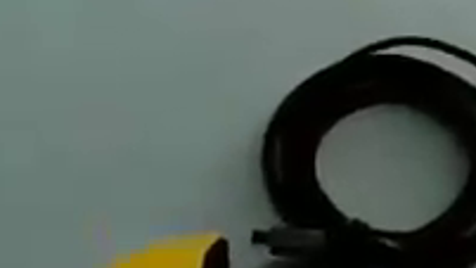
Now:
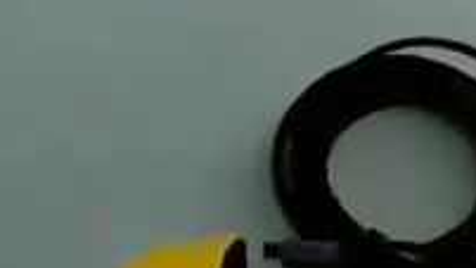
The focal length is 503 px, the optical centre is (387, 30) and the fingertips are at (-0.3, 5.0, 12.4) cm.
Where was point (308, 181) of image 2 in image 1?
[296, 174]
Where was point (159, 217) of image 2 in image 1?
[149, 214]
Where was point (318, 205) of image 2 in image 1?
[306, 196]
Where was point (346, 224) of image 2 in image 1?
[332, 214]
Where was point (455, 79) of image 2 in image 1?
[441, 77]
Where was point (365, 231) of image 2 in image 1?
[350, 221]
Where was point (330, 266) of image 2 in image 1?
[316, 251]
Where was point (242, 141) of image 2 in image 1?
[233, 138]
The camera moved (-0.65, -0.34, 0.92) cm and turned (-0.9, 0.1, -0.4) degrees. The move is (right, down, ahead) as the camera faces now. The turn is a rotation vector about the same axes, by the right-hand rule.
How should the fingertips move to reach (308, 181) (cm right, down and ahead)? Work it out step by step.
Match in image 1: (296, 174)
Lens distortion: small
Without the rotation = (296, 174) rotated by (0.9, -0.1, 0.4) degrees = (295, 165)
Parallax in y = 165 - 181 = -16 px
Pixels from centre = 165 - 30 = 135 px
Depth = (focal length × move down - pixels from centre × move ahead) / parallax = (503 × (-0.34) - 135 × 0.92) / (-16) = (-171.02 - 124.2) / (-16) = -295.22 / (-16) = 18.5 cm
Right of the camera ≈ -3.0 cm
Down from the camera ≈ 5.7 cm
Offset = (right, down, depth) - fingertips = (-3.0, 5.7, 18.5) - (-0.3, 5.0, 12.4) = (-2.7, 0.7, 6.1) cm
Between the fingers? no
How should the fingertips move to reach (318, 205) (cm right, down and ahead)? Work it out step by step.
Match in image 1: (306, 196)
Lens distortion: small
Without the rotation = (306, 196) rotated by (0.9, -0.1, 0.4) degrees = (304, 187)
Parallax in y = 187 - 205 = -18 px
Pixels from centre = 187 - 30 = 157 px
Depth = (focal length × move down - pixels from centre × move ahead) / parallax = (503 × (-0.34) - 157 × 0.92) / (-18) = (-171.02 - 144.44) / (-18) = -315.46 / (-18) = 17.5 cm
Right of the camera ≈ -2.5 cm
Down from the camera ≈ 6.4 cm
Offset = (right, down, depth) - fingertips = (-2.5, 6.4, 17.5) - (-0.3, 5.0, 12.4) = (-2.2, 1.4, 5.1) cm
Between the fingers? no
